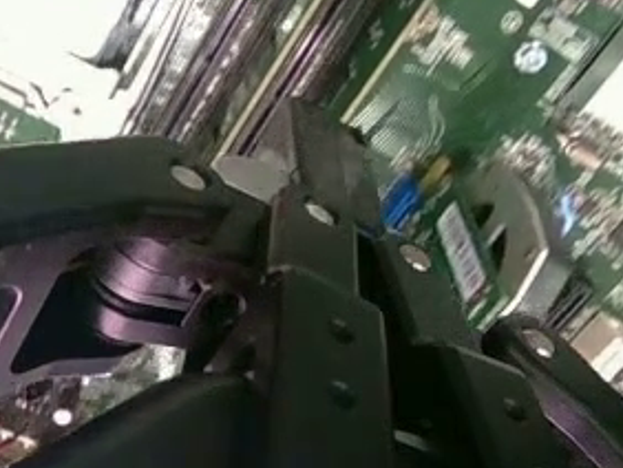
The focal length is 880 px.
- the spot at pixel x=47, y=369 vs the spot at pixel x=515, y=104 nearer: The spot at pixel x=47, y=369.
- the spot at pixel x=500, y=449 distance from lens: 3.5 inches.
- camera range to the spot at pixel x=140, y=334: 4.3 inches.
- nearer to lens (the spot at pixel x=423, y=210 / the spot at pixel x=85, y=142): The spot at pixel x=85, y=142.
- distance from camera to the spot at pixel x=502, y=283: 7.6 inches.
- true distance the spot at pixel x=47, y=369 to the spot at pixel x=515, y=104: 6.8 inches.
